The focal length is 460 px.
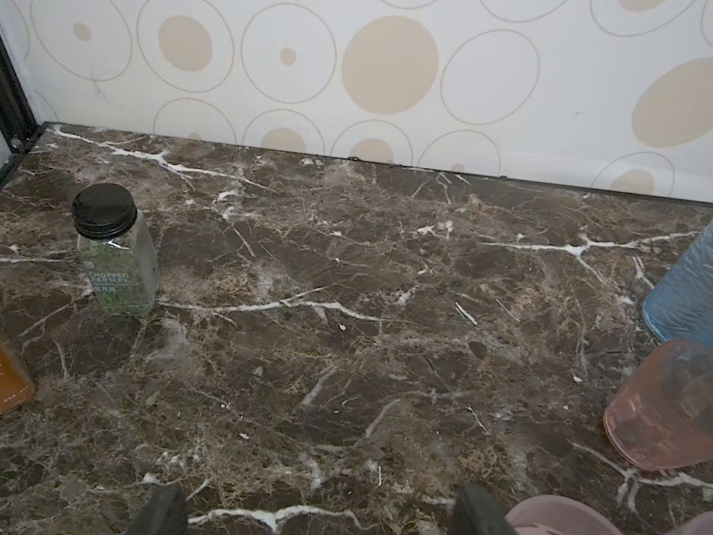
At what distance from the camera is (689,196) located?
0.64 metres

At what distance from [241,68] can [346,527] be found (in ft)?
1.43

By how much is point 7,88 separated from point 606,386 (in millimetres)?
673

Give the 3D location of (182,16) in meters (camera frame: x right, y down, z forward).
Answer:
(-0.183, -0.246, 0.459)

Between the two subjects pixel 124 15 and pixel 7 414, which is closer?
pixel 7 414

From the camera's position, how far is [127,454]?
1.050 ft

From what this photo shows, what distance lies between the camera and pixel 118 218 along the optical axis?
311mm

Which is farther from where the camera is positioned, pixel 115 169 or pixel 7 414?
pixel 115 169

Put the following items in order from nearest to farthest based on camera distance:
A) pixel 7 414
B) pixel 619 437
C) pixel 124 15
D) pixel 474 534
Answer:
pixel 474 534 < pixel 7 414 < pixel 619 437 < pixel 124 15

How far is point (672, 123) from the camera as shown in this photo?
0.56m

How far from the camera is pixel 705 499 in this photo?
37.8 cm

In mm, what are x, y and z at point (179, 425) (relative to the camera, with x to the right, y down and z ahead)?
(-134, 110, 338)

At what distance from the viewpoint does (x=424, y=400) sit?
1.263 ft

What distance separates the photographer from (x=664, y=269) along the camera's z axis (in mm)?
521

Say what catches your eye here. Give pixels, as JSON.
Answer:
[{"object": "pink glass", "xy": [688, 412]}]

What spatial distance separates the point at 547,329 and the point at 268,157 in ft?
1.12

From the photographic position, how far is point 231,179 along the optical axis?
50.1 centimetres

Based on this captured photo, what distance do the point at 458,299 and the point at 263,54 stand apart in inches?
12.55
